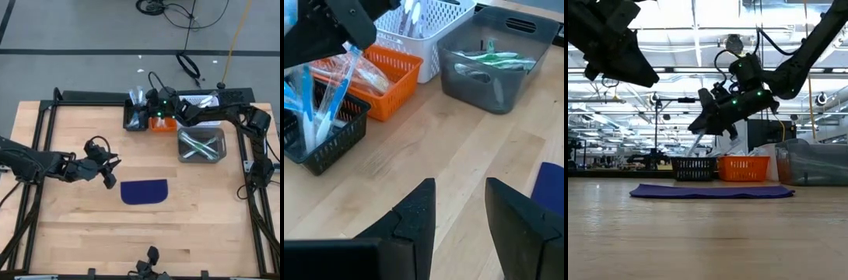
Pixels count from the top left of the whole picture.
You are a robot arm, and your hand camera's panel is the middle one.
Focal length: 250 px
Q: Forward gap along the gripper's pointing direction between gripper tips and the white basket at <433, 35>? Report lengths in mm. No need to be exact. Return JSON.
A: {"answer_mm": 310}
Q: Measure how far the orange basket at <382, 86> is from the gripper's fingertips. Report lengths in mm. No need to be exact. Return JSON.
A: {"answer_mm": 269}
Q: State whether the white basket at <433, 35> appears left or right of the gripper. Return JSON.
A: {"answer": "left"}
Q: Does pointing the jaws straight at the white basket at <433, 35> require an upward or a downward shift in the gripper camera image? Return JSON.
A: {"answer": "up"}
